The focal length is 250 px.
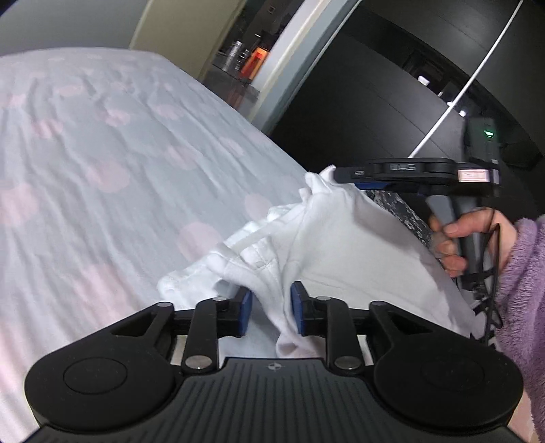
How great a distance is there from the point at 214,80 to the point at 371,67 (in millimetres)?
1875

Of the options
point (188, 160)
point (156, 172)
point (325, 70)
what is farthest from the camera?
point (325, 70)

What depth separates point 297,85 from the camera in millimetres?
1416

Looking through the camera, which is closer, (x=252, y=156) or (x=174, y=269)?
(x=174, y=269)

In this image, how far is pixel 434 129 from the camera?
3.504ft

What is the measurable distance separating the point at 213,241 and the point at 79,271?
18.1cm

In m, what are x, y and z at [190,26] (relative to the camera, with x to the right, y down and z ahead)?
(-0.584, -1.402, 1.281)

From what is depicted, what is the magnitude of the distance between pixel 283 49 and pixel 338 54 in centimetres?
126.1

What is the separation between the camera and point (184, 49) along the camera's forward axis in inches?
55.98

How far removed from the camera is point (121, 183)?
1.006ft

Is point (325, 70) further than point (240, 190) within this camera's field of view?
Yes

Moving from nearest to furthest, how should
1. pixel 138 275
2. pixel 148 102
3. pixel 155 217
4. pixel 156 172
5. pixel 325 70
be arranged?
pixel 138 275
pixel 155 217
pixel 156 172
pixel 148 102
pixel 325 70

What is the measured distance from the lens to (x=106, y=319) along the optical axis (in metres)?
0.192

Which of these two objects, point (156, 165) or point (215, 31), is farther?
point (215, 31)

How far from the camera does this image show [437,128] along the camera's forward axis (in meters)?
1.057

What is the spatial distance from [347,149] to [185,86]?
1009mm

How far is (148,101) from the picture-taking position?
0.497 metres

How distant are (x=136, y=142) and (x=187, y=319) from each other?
402mm

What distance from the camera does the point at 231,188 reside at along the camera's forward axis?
17.10 inches

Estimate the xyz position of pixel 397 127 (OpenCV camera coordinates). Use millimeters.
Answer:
(671, -540, 1188)

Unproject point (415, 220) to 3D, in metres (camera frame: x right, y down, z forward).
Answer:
(0.285, -0.013, 0.456)

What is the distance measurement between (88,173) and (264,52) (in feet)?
9.552

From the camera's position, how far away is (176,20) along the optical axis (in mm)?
1165
